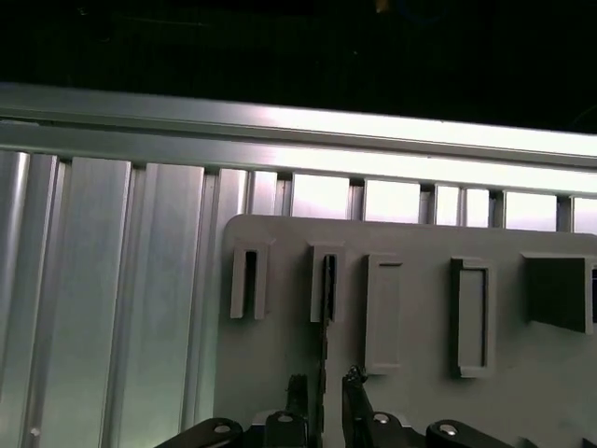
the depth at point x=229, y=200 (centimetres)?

20 cm

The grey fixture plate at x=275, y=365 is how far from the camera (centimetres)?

19 cm

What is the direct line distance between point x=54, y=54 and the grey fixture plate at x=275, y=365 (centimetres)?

109 cm

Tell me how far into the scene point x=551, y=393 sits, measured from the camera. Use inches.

8 in

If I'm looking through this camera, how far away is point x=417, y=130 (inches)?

8 in

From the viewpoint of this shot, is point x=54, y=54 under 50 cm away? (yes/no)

no

